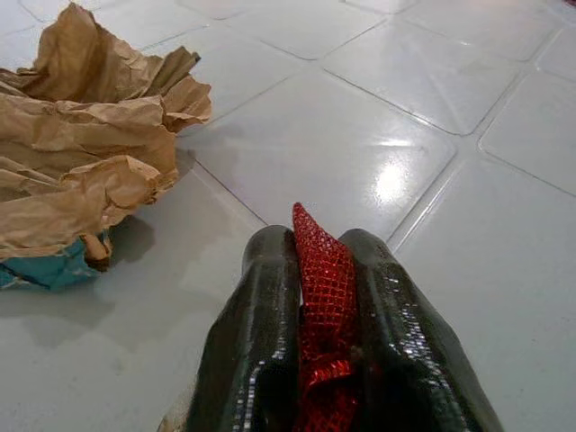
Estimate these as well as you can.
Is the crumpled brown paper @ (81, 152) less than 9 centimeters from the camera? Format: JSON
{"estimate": false}
